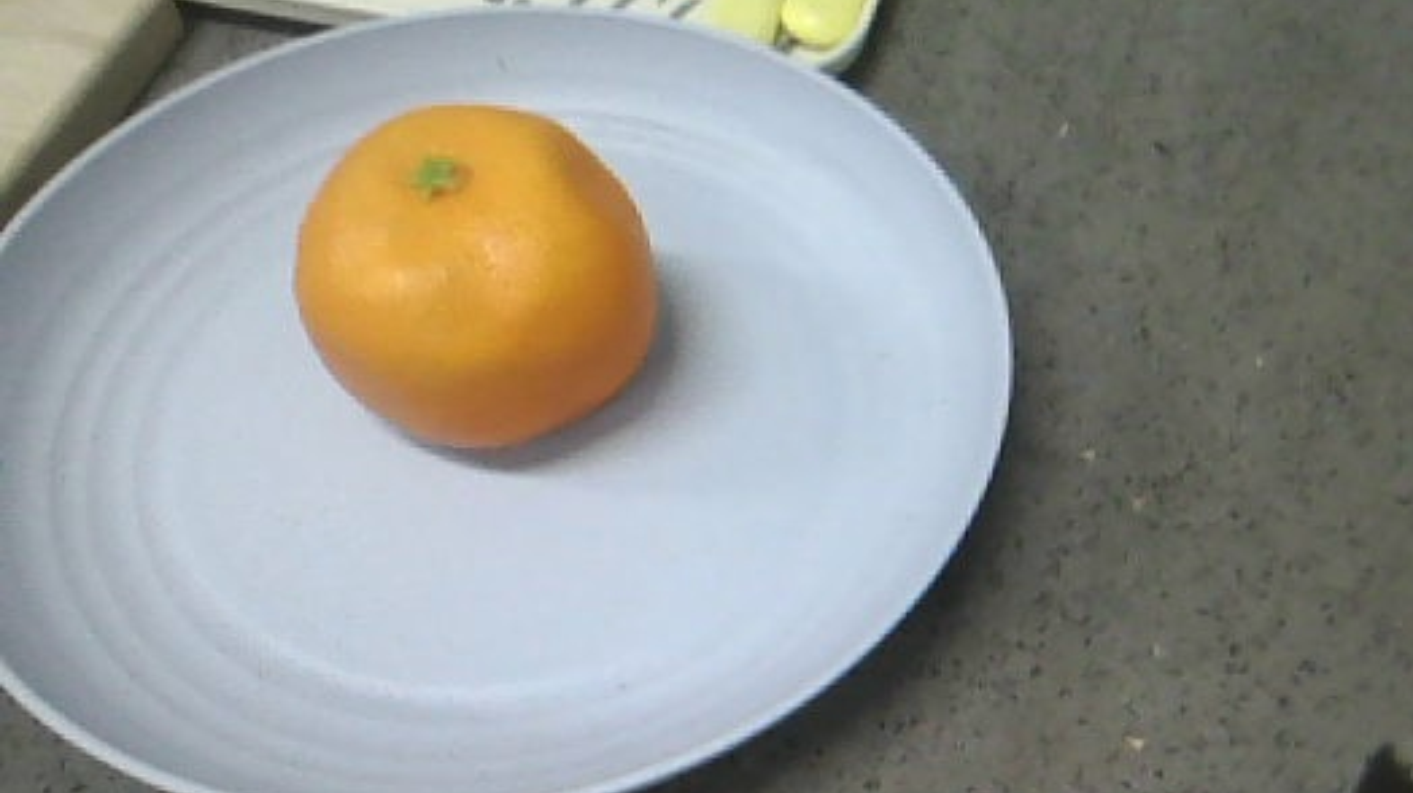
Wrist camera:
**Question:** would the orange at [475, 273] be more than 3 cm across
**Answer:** Yes.

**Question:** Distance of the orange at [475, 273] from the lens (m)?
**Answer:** Maybe 0.258 m.

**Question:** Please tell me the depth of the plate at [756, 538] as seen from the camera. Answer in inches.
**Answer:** The plate at [756, 538] sits about 11.4 in away.

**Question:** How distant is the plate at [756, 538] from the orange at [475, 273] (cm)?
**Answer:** Somewhere around 7.9 cm.

